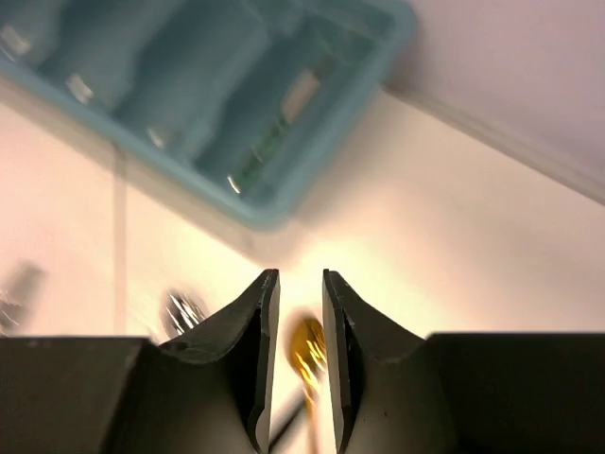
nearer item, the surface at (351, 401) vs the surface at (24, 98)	The surface at (351, 401).
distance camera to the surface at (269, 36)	45.4 centimetres.
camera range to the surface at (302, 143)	42.1 centimetres.
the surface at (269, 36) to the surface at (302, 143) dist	14.8 centimetres.
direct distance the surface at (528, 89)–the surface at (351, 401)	44.9 centimetres.
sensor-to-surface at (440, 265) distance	40.3 centimetres.
